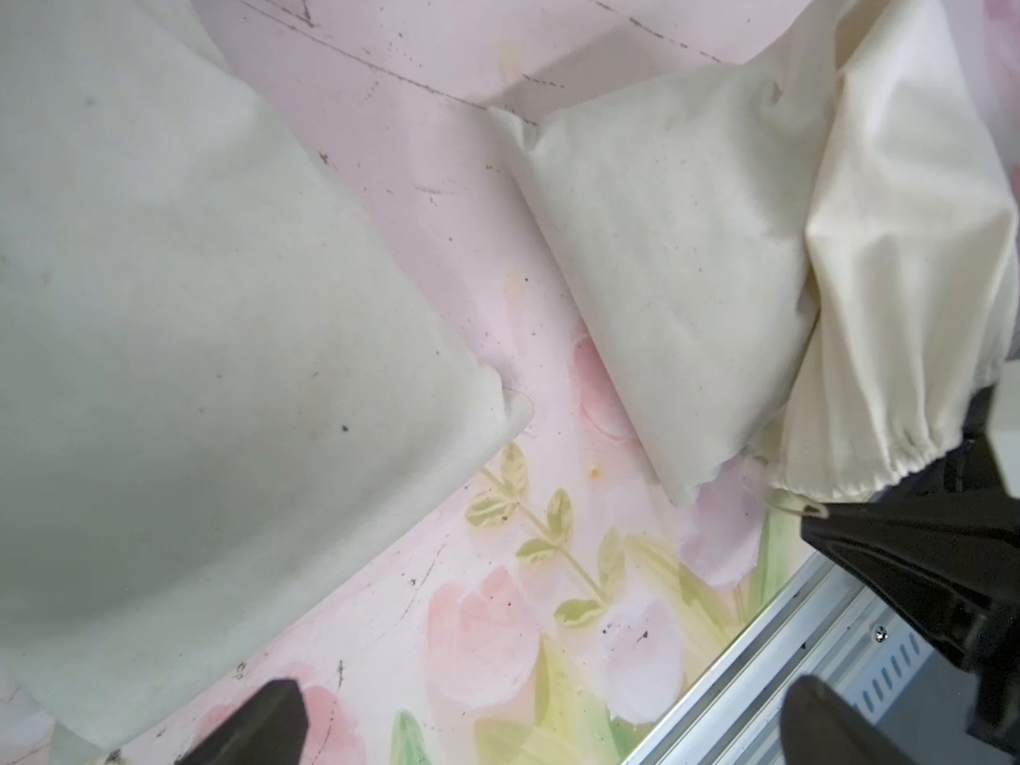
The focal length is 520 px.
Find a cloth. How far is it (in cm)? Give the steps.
Position in the image: (777, 214)
Opposite edges: (719, 65), (883, 486)
Apparent size = √((883 - 719)² + (486 - 65)²) = 452 px
Real size ≈ 15.7 cm
Distance = focal length × real size / apparent size = 520 × 15.7 / 452 = 18.1 cm
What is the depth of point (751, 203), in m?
0.189
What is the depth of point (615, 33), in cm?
26.6
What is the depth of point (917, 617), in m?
0.229
